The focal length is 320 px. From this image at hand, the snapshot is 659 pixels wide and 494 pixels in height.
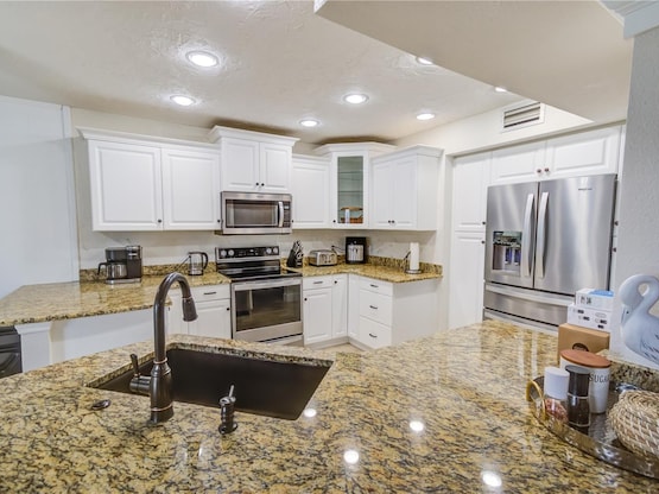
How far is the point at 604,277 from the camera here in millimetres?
2217

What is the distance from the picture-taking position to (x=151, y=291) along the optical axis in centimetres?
243

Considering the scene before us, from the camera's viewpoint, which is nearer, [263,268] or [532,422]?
[532,422]

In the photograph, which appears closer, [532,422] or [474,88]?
[532,422]

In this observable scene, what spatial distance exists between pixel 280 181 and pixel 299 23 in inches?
73.6

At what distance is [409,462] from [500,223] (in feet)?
8.42

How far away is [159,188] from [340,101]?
1771 mm

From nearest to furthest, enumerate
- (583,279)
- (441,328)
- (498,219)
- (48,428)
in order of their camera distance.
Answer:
1. (48,428)
2. (583,279)
3. (498,219)
4. (441,328)

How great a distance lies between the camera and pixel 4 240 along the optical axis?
8.38 ft

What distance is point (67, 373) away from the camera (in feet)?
3.59

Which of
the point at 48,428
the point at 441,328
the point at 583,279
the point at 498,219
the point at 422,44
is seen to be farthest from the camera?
the point at 441,328

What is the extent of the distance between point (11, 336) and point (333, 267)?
114 inches

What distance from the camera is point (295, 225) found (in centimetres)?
359

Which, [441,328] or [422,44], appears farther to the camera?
[441,328]

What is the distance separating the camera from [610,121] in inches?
84.6

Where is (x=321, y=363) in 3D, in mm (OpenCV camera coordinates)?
(-34, 457, 1245)

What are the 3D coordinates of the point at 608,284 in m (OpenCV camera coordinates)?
(1.90, 0.25, 2.22)

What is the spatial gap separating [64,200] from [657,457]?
148 inches

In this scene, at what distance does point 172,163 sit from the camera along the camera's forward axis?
9.48 feet

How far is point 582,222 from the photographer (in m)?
2.29

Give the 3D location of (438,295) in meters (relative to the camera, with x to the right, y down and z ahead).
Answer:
(1.16, 0.51, 3.43)

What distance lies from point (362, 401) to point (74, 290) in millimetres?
2649

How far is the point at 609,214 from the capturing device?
2.18m
